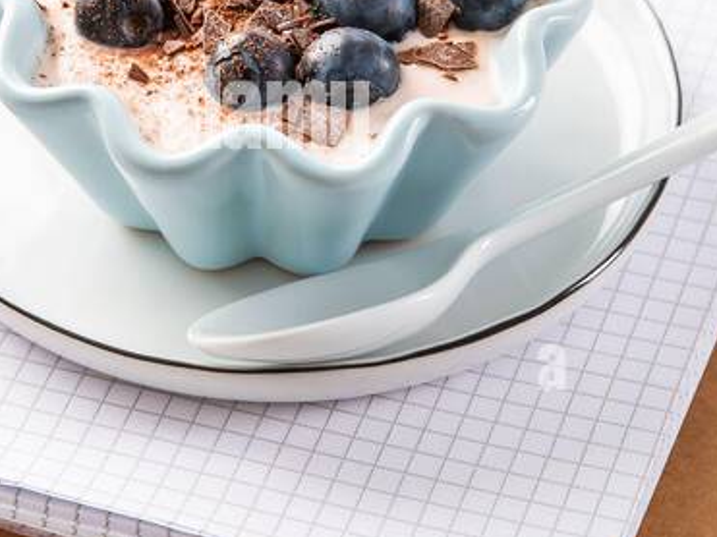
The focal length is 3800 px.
[request] The white saucer plate located at <165, 292> — depth (millimetres)? Number only.
[reply] 641
